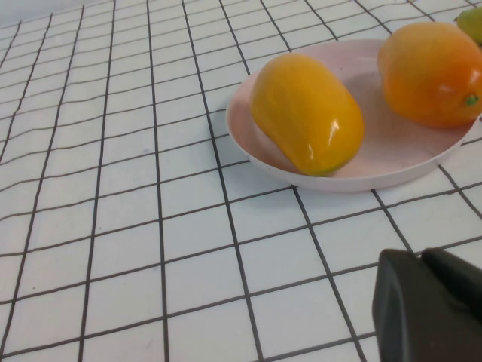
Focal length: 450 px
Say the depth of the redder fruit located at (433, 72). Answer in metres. Somewhere near 0.288 m.
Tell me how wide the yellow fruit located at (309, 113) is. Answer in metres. Roughly 0.059 m.
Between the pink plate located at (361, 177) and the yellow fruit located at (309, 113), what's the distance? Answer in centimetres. Close to 5.2 cm.
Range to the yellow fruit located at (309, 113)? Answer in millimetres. I'd say 285 mm.
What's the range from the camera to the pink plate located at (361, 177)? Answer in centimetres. Looks like 28.2 cm.
